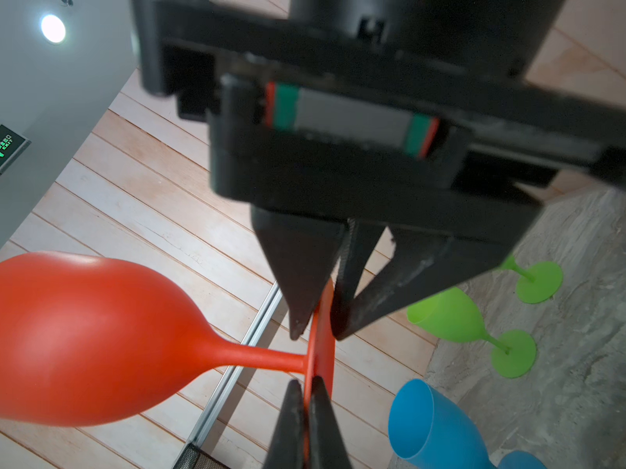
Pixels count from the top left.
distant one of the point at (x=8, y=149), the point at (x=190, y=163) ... the point at (x=8, y=149)
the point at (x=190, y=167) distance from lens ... 63.5 centimetres
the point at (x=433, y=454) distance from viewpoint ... 27.1 centimetres
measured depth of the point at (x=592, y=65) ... 38.3 centimetres
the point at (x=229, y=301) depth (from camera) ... 59.3 centimetres
